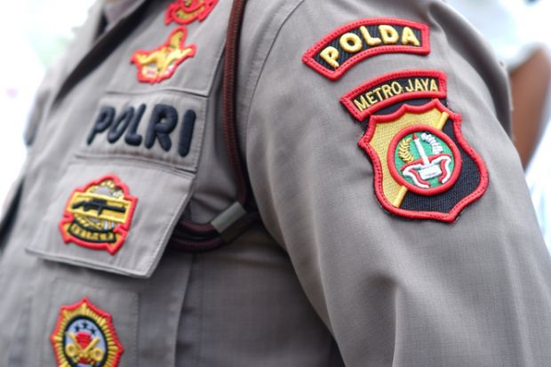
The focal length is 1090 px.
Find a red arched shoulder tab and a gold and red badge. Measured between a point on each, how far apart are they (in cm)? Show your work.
Red arched shoulder tab: at (365, 43), depth ≈ 67.6 cm
Gold and red badge: at (417, 145), depth ≈ 65.4 cm
Difference across the image ≈ 7.0 cm
Depth difference = 67.6 - 65.4 = 2.2 cm
Total distance = √(difference across the image² + depth difference²) = √(7.0² + 2.2²) = 7.3 cm
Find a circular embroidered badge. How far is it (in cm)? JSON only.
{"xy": [99, 215], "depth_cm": 73.8}
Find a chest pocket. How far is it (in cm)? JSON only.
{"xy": [124, 184], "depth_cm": 73.5}
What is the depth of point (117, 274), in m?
0.721
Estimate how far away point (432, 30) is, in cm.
69.6
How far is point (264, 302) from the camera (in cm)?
71.3
